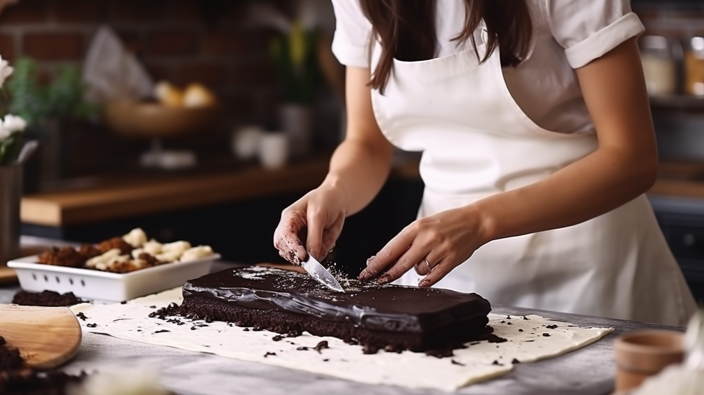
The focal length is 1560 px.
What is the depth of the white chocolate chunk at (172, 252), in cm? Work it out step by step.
Edge pixels: (154, 255), (190, 247)
Real size ≈ 5.8 cm
Size in the image = √((190 − 154)² + (255 − 247)²) = 37 px
Depth = focal length × real size ÷ size in the image = 1560 × 5.8 ÷ 37 = 244.5 cm
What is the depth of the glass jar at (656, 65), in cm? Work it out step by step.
Edge pixels: (653, 35), (664, 96)
Real size ≈ 14.7 cm
Size in the image = √((664 − 653)² + (96 − 35)²) = 62 px
Depth = focal length × real size ÷ size in the image = 1560 × 14.7 ÷ 62 = 369.9 cm
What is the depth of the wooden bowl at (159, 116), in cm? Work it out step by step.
Edge pixels: (104, 108), (215, 116)
Real size ≈ 25.0 cm
Size in the image = √((215 − 104)² + (116 − 108)²) = 111 px
Depth = focal length × real size ÷ size in the image = 1560 × 25.0 ÷ 111 = 351.4 cm
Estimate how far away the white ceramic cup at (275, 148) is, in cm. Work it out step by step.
Edge pixels: (274, 132), (274, 170)
Real size ≈ 9.0 cm
Size in the image = 170 − 132 = 38 px
Depth = focal length × real size ÷ size in the image = 1560 × 9.0 ÷ 38 = 369.5 cm
